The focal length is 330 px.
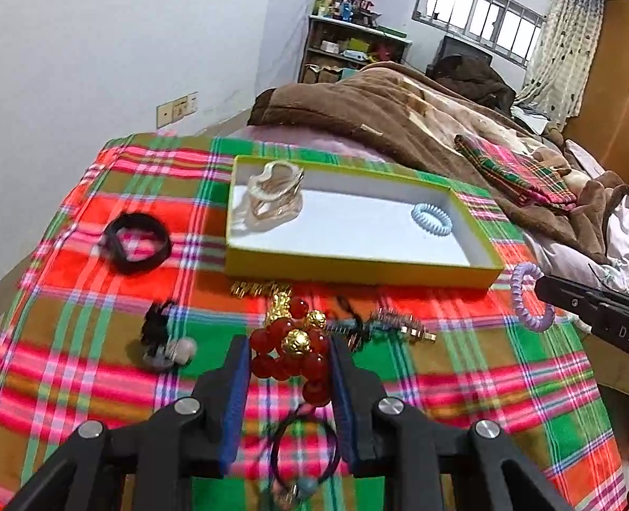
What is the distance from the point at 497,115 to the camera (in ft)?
4.96

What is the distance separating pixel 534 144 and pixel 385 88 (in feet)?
3.70

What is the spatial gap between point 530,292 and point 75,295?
0.47m

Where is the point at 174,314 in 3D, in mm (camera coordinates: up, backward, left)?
(-42, -216, 100)

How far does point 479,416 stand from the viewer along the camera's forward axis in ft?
0.68

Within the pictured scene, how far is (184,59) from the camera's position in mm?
991

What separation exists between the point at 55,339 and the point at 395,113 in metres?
0.74

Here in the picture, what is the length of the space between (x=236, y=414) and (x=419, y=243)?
30.5 centimetres

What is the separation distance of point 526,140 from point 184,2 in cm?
170.9

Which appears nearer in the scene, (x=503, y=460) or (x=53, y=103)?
(x=503, y=460)

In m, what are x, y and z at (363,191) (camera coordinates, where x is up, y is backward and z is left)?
(0.077, -0.389, -0.060)

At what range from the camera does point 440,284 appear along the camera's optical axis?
0.30m

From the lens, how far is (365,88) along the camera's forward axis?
762 millimetres

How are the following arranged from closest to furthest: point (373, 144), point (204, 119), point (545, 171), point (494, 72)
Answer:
point (373, 144), point (545, 171), point (204, 119), point (494, 72)

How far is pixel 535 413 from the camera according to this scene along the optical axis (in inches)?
8.48

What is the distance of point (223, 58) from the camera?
1229 millimetres

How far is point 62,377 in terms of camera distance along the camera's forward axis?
153 millimetres

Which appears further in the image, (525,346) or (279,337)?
(525,346)

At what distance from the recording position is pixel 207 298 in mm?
234

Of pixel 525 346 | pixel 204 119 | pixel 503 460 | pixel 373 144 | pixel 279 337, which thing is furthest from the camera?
pixel 204 119

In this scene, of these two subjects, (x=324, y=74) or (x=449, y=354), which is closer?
(x=449, y=354)

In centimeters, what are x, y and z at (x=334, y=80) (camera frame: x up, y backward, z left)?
(127.6, -214.7, -16.9)
